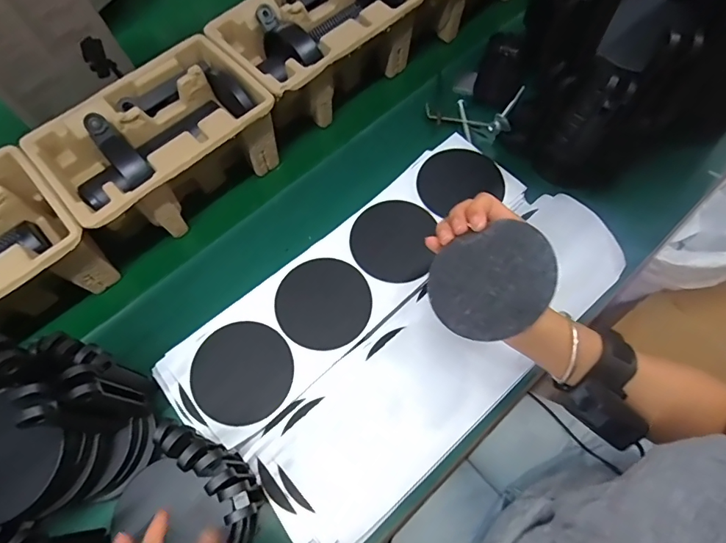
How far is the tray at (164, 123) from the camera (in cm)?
50.9
